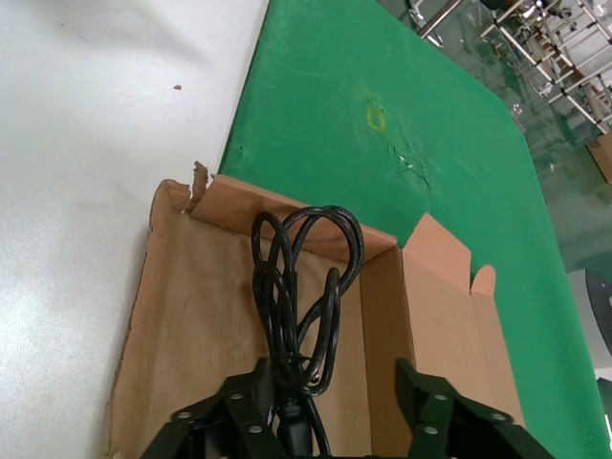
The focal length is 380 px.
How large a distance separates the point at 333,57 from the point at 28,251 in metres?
0.418

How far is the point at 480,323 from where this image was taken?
43.9 centimetres

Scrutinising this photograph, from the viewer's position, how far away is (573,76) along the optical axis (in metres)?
4.032

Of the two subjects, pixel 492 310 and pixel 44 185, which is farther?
pixel 492 310

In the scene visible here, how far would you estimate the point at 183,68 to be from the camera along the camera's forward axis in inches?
13.98

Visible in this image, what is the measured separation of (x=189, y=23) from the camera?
0.386 meters

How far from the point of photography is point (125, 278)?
0.823 feet

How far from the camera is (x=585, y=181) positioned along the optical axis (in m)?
3.558

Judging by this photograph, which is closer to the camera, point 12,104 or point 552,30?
point 12,104

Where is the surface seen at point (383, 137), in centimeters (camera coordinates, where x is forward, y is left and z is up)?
(48.9, -9.9, 12.3)

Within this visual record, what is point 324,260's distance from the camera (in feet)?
1.128

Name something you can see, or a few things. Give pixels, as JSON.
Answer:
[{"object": "coiled black cable", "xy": [298, 288]}]

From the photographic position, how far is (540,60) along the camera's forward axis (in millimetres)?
3892

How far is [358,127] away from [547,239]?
1.362 ft

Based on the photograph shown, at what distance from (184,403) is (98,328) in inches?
2.77

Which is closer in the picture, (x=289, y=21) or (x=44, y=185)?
(x=44, y=185)

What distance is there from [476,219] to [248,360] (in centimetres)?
41.1

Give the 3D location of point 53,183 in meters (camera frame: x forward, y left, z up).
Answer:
(0.251, 0.173, 0.033)
